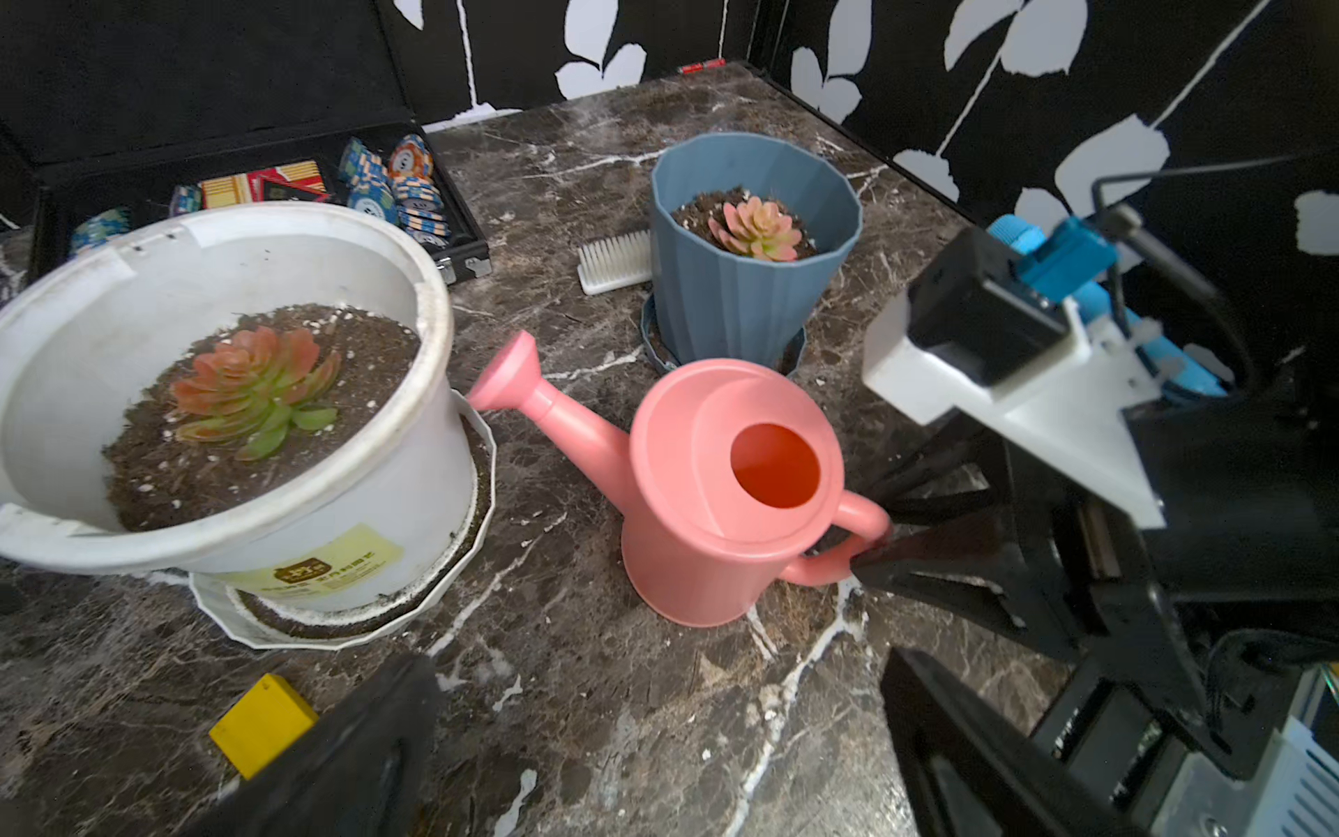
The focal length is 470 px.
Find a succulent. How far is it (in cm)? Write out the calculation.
Pixel: (253, 388)
Edges: (251, 460), (258, 328)
Span in pixels = √((258 − 251)² + (460 − 328)²) = 132 px
Actual span ≈ 5.7 cm
Depth = focal length × actual span / span in pixels = 470 × 5.7 / 132 = 20.3 cm
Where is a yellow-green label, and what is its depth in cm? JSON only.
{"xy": [360, 553], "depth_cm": 21.4}
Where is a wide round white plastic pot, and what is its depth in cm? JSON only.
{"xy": [104, 323], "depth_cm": 20.3}
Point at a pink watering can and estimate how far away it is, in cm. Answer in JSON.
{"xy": [722, 475], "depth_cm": 19.4}
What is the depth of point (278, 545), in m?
0.177
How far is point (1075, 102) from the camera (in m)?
0.488
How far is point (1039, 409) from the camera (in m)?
0.132
